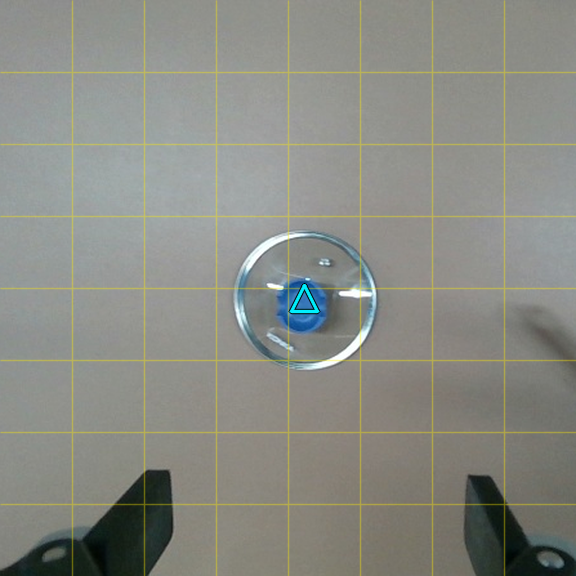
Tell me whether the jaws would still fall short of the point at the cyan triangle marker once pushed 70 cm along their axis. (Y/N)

N.

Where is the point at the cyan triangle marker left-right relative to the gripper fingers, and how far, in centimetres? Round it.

4 cm to the left.

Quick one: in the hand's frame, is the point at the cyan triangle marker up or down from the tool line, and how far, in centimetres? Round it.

5 cm up.

